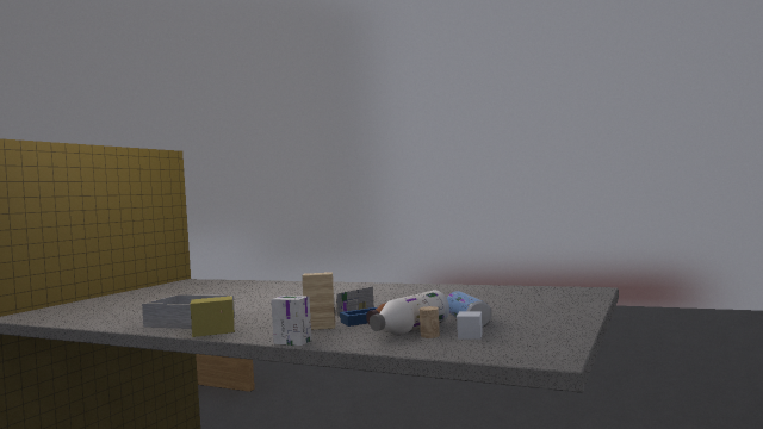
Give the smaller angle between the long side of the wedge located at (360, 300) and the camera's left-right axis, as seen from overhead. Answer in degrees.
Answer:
43°
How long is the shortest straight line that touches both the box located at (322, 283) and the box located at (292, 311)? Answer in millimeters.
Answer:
73 mm
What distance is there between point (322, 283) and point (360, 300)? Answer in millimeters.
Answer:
195 mm
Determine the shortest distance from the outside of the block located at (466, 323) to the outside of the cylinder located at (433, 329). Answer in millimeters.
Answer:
36 mm
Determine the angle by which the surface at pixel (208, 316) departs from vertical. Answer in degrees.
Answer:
0°
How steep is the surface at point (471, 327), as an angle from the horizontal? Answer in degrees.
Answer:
90°
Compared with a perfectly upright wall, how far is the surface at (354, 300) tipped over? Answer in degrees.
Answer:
0°
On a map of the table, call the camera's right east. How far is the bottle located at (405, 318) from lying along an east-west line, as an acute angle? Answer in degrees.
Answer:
44°
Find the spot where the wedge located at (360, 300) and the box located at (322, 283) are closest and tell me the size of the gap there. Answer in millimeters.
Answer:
91 mm
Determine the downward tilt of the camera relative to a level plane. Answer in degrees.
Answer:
2°
